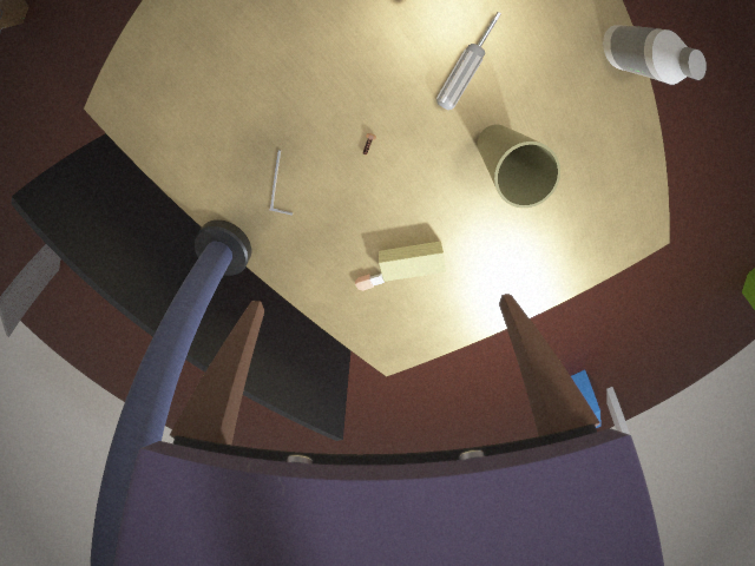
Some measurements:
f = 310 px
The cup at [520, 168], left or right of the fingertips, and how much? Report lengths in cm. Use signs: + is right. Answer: 15.8
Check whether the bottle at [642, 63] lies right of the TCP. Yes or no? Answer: yes
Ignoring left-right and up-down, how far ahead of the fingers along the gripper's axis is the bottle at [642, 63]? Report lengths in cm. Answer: 19.7
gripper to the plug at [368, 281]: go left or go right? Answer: left
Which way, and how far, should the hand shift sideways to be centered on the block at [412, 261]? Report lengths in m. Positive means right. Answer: 0.047
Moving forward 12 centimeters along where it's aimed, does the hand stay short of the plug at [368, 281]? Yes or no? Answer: yes
